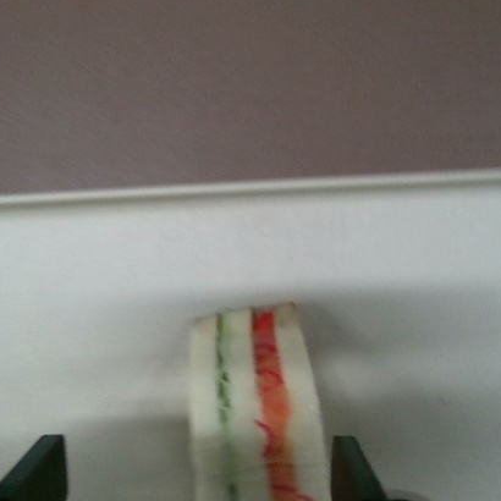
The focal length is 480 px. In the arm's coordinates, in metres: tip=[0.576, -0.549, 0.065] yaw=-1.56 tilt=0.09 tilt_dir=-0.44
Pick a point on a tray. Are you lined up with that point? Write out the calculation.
Tray: pixel (10, 319)
Going straight down, the gripper lands at: (202, 444)
Error right in the image ≈ -0.089 m
Error up in the image ≈ 0.037 m
Image right, in the arm's axes = (cos(yaw), sin(yaw)) = (cos(-1.56), sin(-1.56)) = (0.011, -1.000)
Image up, in the arm's axes = (-sin(yaw), cos(yaw)) = (1.000, 0.011)
Move = error right × image right + error up × image up = -0.089 × (0.011, -1.000) + 0.037 × (1.000, 0.011) = (0.036, 0.089) m
New position = tip + move = (0.576, -0.549) + (0.036, 0.089) = (0.612, -0.460) m
Length of the move = √(0.036² + 0.089²) = 0.096 m
Lined up (within 0.02 m)? 0.096 ≥ 0.02, so no
